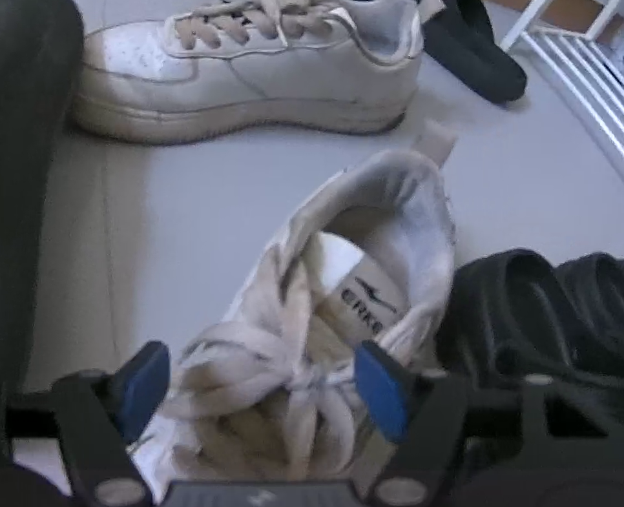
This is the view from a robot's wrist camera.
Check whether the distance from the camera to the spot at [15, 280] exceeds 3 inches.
Yes
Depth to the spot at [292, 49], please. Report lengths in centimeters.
It's about 26.6 centimeters away.
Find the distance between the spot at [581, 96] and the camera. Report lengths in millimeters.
Somewhere near 492 millimeters.
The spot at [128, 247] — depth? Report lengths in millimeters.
Roughly 256 millimeters from the viewpoint.
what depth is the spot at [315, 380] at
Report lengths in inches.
Somewhere near 6.0 inches.
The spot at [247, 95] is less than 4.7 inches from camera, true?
No
